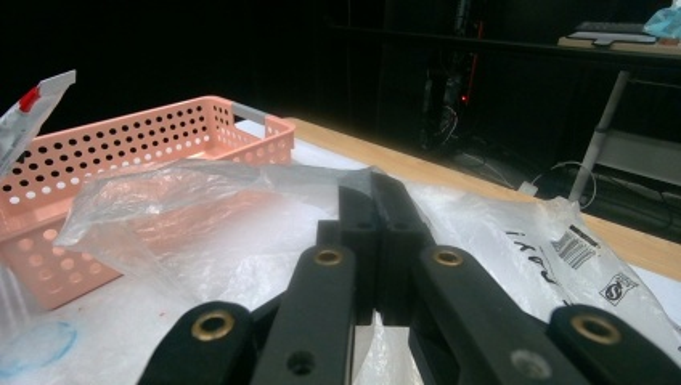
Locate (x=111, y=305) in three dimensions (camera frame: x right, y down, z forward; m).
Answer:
(-0.192, 0.096, 0.292)

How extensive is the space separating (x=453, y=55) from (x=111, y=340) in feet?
6.413

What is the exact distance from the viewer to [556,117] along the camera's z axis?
1.541 metres

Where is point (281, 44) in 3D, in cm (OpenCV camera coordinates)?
(-23.6, -60.5, 142.0)

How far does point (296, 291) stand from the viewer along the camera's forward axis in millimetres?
62

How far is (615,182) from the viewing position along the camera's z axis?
165.2 centimetres

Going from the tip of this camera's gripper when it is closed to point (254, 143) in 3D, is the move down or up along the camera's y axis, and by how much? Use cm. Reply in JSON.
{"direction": "up", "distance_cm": 5.9}

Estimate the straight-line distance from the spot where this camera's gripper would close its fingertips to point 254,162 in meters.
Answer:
0.295

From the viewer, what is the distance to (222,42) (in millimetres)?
1205

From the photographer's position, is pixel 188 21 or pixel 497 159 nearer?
pixel 188 21

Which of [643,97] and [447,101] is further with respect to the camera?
[447,101]

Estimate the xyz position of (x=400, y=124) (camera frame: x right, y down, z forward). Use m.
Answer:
(0.315, -0.352, 1.808)

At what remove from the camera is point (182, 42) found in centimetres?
109.1

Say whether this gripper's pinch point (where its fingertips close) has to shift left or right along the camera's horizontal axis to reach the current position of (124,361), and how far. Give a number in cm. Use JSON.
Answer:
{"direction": "left", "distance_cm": 16.3}

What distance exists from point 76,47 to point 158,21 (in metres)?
0.236

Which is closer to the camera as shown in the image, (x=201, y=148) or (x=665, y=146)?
(x=201, y=148)

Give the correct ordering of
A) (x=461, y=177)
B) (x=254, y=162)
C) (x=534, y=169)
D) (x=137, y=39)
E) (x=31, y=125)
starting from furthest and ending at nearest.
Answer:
(x=534, y=169), (x=137, y=39), (x=461, y=177), (x=254, y=162), (x=31, y=125)

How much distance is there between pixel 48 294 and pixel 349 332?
1.096 feet

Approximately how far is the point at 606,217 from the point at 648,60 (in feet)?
3.123

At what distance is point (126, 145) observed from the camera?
46.2cm

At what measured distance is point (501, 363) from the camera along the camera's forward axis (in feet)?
0.154

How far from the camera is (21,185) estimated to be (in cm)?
40.3

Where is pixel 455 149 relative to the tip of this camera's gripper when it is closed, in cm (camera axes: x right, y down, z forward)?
(65.7, -25.0, 190.1)

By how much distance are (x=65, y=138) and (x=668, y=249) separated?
682 mm

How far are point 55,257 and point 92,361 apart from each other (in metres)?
0.088

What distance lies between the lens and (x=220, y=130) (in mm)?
525

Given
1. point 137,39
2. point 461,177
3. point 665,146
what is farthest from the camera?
point 665,146
